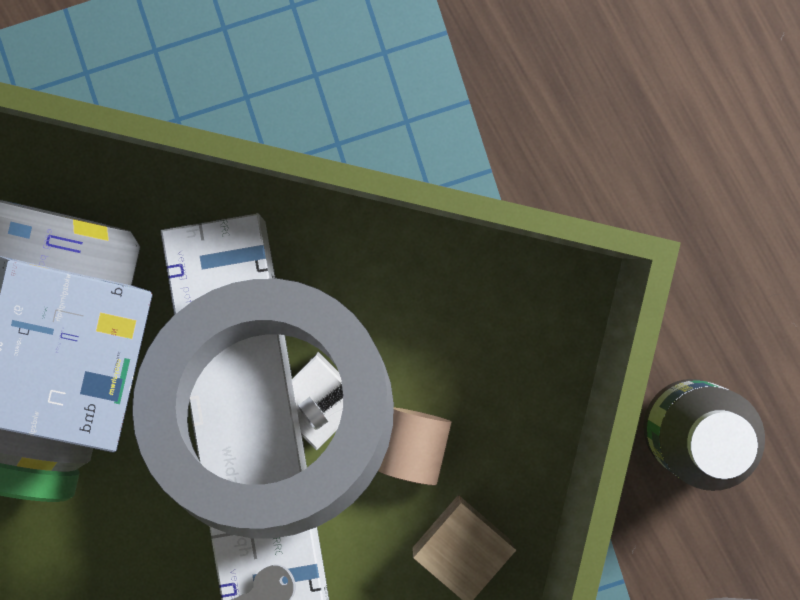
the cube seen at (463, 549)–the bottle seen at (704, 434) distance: 0.137 metres
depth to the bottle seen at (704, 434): 0.990 metres
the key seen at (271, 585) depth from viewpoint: 0.999 metres
